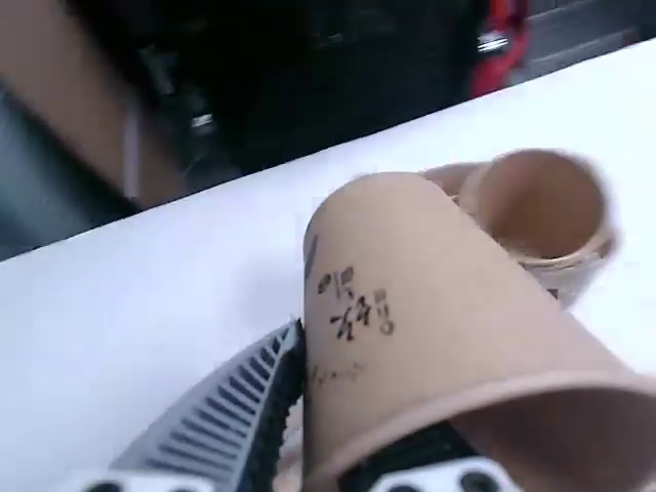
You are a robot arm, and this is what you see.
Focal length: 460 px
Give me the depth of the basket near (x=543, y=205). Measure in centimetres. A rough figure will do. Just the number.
29
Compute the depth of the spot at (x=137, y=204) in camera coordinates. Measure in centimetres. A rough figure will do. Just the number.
118
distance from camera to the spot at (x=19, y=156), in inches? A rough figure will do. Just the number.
36
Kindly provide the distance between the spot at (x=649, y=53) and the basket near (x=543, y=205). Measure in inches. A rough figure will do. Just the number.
14
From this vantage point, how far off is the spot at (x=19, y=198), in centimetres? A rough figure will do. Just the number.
90
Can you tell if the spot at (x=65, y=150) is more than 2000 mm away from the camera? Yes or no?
No.
